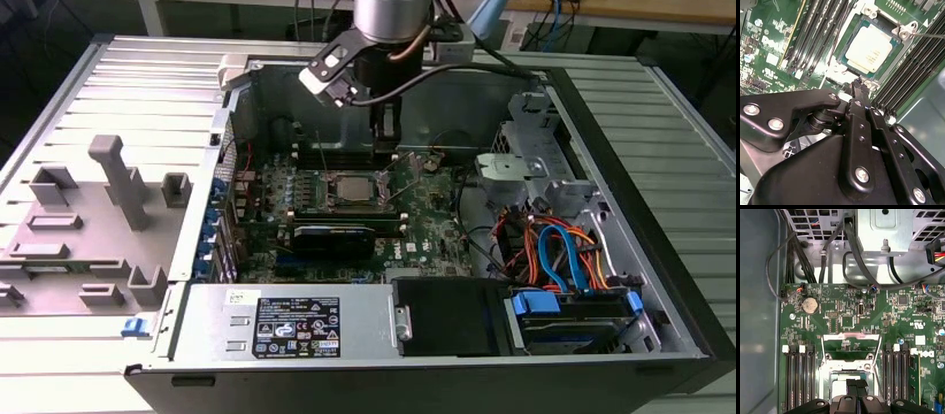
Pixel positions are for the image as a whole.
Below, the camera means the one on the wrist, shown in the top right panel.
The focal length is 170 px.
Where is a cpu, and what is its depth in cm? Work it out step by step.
Pixel: (870, 46)
Edge pixels: (857, 69), (881, 30)
Apparent size = sqrt((881 - 857)^2 + (69 - 30)^2) = 46 px
Physical size ≈ 4.9 cm
Depth = focal length * physical size / apparent size = 170 * 4.9 / 46 = 18.1 cm
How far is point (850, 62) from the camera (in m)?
0.198
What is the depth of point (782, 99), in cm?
8.6
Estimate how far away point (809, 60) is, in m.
0.203
